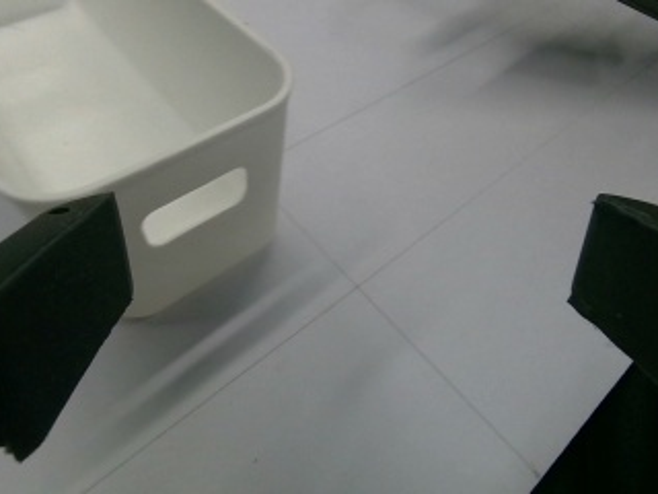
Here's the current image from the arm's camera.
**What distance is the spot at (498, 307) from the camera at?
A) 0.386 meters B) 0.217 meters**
B

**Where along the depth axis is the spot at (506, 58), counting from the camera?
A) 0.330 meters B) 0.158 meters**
A

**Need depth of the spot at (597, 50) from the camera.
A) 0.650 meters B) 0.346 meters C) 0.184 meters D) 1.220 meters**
B

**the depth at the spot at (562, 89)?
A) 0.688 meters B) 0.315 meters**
B

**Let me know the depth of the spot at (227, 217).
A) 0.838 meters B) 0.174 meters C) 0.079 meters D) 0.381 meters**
B

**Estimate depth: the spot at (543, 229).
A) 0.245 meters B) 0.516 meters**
A

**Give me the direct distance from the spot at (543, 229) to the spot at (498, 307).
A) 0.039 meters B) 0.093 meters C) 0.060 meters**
C

